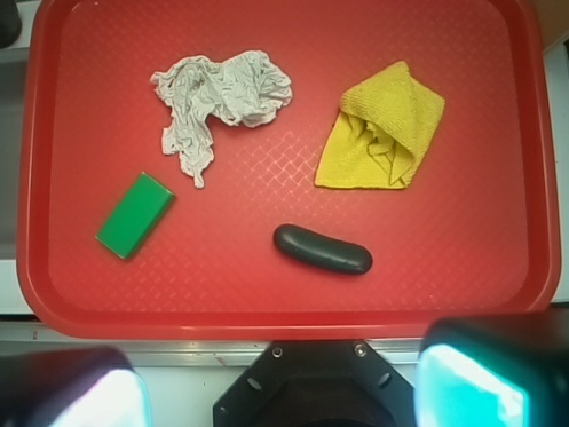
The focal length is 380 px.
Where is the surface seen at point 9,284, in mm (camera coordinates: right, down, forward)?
(-218, 55, 285)

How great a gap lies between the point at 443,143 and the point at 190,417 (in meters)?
0.288

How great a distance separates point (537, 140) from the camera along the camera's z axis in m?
0.294

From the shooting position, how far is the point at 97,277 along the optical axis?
0.919 feet

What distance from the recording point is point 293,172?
29.3cm

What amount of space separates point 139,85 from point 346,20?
0.574 ft

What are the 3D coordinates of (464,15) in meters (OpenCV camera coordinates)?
(0.152, -0.169, 0.318)

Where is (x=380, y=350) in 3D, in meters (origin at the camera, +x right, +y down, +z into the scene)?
(0.072, 0.102, 0.275)

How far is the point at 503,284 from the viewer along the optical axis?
0.287 metres

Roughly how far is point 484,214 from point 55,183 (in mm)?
338

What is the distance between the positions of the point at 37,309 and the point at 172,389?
116mm

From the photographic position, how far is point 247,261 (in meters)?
0.283

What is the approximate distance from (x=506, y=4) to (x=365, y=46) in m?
0.131

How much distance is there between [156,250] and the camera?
28.3 cm

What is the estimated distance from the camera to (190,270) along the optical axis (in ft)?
0.924

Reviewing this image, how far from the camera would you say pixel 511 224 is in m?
0.294

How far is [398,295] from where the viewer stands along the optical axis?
0.929ft

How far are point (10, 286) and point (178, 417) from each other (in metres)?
0.168
